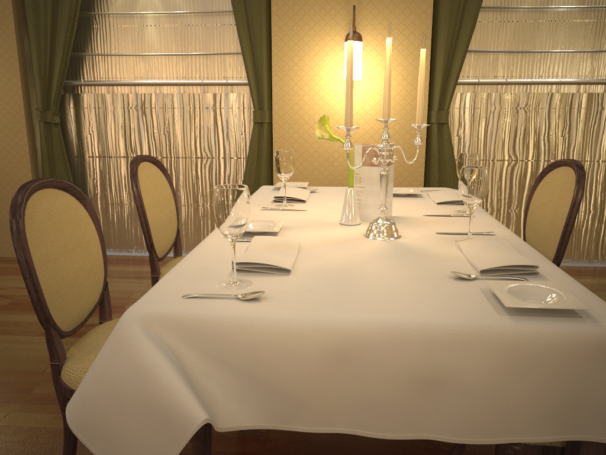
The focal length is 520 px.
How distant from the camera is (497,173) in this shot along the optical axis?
152 inches

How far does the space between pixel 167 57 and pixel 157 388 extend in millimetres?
3435

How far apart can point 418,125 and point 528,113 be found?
2.47m

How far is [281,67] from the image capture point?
364 cm

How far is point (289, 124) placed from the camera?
12.2ft

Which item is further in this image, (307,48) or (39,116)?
(39,116)

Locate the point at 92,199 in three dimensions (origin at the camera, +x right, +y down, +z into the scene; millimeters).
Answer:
(-1665, -222, 4153)

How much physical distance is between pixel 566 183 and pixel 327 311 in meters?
1.43

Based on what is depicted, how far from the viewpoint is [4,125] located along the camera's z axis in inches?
154

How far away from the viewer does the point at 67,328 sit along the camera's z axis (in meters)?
1.52

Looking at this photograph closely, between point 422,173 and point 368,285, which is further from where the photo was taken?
point 422,173

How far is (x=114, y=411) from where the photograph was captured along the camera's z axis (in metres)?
1.02

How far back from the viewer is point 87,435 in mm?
1062

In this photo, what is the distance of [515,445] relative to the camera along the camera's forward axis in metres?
1.18

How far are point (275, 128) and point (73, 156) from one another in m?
1.65

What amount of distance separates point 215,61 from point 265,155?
804 millimetres

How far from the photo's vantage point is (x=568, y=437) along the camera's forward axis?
1.04 metres

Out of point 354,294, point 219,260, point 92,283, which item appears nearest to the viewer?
point 354,294

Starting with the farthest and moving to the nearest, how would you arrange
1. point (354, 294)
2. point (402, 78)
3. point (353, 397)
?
1. point (402, 78)
2. point (354, 294)
3. point (353, 397)

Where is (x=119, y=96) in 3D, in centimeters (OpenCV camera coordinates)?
(-139, -99, 398)

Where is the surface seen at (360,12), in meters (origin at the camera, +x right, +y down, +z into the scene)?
(0.38, -1.44, 3.52)

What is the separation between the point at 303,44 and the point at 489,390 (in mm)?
3050

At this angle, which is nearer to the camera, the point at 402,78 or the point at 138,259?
the point at 402,78
